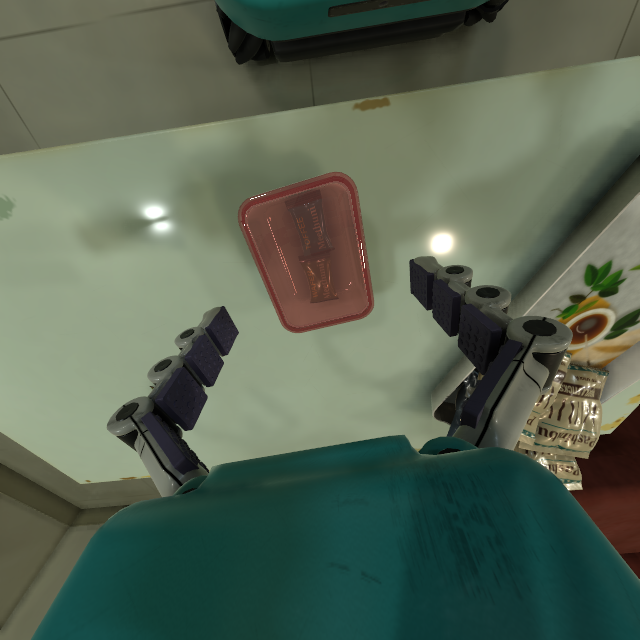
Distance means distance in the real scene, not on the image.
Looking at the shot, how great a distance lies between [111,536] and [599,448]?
3.868 feet

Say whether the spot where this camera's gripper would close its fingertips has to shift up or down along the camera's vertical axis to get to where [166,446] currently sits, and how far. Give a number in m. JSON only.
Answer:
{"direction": "down", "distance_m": 0.052}

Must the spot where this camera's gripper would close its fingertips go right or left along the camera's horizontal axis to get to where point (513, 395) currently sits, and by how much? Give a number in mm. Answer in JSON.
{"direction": "right", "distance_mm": 53}

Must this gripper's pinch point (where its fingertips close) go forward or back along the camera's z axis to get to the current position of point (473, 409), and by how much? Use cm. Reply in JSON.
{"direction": "back", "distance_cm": 9.2}

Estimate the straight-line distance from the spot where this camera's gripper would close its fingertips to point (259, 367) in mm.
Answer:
211

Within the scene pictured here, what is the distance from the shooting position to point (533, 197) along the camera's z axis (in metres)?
0.22

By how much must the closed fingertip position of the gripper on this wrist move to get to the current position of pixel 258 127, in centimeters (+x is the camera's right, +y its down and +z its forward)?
(-4.7, -13.9, 3.6)

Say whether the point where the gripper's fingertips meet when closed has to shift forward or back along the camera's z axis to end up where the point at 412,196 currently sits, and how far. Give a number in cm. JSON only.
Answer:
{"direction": "forward", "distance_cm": 6.6}

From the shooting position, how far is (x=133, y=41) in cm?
43.5

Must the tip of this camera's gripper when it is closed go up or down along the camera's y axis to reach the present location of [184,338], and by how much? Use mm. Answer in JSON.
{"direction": "down", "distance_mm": 23}

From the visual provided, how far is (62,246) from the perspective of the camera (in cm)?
22.9

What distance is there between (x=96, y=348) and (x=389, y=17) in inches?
23.58

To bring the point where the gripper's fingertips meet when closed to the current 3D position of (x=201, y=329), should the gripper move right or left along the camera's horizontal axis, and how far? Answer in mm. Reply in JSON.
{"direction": "left", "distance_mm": 64}

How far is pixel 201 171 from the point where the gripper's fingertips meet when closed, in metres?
0.16

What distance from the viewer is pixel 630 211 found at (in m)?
0.22

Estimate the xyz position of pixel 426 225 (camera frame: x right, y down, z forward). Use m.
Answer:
(0.105, -0.093, 0.229)

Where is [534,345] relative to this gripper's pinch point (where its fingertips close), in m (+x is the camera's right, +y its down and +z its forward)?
(0.064, 0.021, -0.081)

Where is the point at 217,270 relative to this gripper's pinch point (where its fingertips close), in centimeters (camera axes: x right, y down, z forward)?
(-10.7, -3.9, 9.9)

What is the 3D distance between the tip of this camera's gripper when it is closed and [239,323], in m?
0.17

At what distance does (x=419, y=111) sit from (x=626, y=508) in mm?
1126
